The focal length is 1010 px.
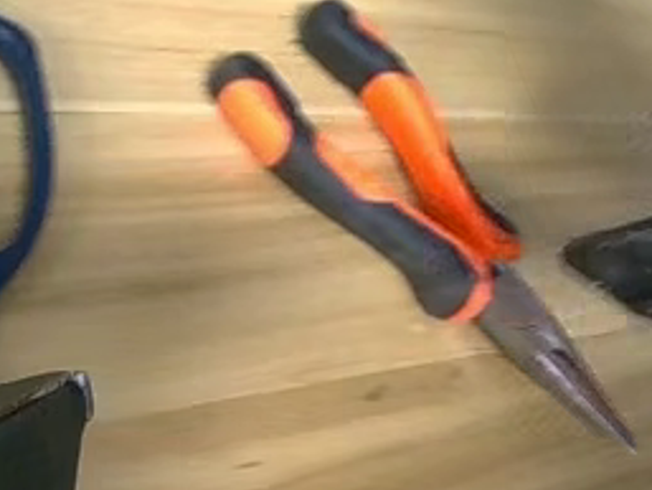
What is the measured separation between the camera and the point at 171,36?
27.7cm

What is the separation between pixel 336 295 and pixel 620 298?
3.29 inches

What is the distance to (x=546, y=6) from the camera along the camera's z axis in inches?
14.83

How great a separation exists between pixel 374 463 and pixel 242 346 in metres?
0.045

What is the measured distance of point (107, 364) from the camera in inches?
8.90

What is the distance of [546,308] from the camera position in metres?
0.293

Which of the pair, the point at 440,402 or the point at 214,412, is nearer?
the point at 214,412

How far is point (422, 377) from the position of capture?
271 millimetres

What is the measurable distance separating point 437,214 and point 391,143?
0.083ft

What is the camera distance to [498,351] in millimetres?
288

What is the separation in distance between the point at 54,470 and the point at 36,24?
18.3 cm

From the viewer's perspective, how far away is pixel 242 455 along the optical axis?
234 mm

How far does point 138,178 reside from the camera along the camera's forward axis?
252mm

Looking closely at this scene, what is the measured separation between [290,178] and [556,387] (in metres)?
0.097

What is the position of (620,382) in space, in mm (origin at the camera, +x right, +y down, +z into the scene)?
(91, 43, 307)

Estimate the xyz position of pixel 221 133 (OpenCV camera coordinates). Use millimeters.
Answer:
(-28, -30, 272)

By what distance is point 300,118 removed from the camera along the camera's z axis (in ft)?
0.900

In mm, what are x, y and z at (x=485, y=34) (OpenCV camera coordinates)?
(55, -72, 350)

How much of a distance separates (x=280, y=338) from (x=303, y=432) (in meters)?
0.025
